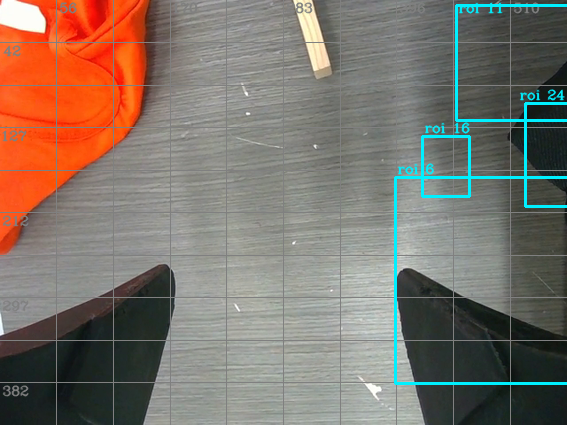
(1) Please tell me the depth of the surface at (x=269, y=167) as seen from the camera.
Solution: about 28.8 centimeters
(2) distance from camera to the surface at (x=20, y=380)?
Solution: about 6.2 centimeters
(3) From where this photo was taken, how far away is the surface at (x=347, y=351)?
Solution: about 29.2 centimeters
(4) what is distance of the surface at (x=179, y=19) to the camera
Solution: about 28.8 centimeters
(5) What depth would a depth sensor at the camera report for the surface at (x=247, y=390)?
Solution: about 31.0 centimeters
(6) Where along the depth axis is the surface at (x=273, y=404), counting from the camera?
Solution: about 30.7 centimeters
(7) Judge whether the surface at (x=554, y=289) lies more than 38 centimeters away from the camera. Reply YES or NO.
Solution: NO
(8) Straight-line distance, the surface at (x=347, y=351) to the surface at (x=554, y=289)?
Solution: about 15.4 centimeters
